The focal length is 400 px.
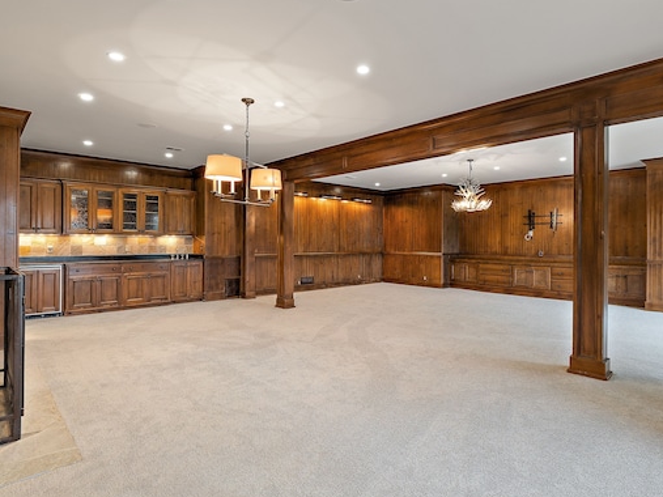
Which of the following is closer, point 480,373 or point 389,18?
point 389,18

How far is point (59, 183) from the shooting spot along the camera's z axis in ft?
23.6

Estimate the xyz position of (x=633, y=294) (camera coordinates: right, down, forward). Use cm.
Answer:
(609, 94, 761)

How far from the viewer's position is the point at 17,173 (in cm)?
494

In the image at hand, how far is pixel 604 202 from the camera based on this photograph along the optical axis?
3623mm

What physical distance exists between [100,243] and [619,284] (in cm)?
1037

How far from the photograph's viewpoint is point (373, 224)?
1179cm

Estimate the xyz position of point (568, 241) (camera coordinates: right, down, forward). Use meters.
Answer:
(5.53, -0.16, 8.91)

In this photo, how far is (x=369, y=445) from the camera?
2481mm

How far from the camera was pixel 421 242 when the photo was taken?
1100 centimetres

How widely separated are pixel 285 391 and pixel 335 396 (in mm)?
440

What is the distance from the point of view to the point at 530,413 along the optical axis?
2.87m

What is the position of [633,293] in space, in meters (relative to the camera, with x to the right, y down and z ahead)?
(6.09, 0.91, 7.61)

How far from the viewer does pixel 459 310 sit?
23.3 feet

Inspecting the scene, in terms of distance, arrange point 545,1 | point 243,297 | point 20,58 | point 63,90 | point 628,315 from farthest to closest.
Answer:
point 243,297 → point 628,315 → point 63,90 → point 20,58 → point 545,1

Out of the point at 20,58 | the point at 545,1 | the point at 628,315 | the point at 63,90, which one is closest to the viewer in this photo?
the point at 545,1

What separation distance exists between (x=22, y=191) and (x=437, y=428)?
750 cm

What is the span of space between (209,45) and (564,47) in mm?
2744

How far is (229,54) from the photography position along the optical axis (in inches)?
129

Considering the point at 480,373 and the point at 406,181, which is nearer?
the point at 480,373

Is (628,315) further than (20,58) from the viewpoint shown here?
Yes

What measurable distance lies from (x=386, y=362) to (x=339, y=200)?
283 inches

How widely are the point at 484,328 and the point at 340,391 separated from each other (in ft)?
10.3
